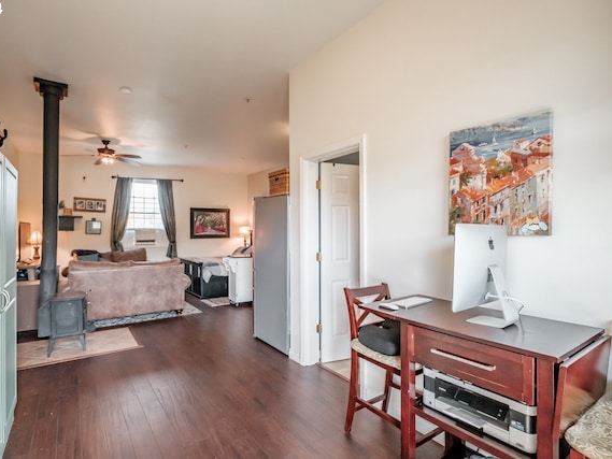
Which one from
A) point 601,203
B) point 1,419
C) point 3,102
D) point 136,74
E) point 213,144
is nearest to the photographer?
point 601,203

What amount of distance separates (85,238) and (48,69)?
5163mm

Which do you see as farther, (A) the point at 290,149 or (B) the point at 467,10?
(A) the point at 290,149

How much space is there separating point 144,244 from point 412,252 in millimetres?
7523

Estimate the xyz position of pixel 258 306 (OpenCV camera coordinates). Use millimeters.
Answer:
(-596, 971, 4288)

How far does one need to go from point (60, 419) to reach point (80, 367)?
1.09m

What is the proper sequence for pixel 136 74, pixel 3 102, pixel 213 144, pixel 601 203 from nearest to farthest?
pixel 601 203 < pixel 136 74 < pixel 3 102 < pixel 213 144

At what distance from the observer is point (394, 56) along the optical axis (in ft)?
8.26

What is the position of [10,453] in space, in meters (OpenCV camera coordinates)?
(-1.81, 1.37, 2.05)

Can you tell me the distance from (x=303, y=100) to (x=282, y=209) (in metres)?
1.17

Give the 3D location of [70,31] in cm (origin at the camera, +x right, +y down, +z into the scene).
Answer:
(-198, -166, 283)

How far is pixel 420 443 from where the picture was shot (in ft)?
6.10

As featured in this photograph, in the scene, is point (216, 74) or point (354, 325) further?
point (216, 74)

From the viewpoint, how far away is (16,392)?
2.69 metres

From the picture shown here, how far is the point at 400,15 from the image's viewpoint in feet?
8.09

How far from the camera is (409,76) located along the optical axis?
240 centimetres

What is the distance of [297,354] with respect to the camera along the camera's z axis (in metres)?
3.60

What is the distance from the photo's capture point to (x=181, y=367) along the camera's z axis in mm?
3430

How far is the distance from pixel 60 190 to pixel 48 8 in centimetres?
599

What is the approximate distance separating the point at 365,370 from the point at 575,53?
2.41 metres

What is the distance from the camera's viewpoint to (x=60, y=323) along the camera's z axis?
380 cm

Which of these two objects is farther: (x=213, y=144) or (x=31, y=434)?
(x=213, y=144)

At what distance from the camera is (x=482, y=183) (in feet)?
6.46
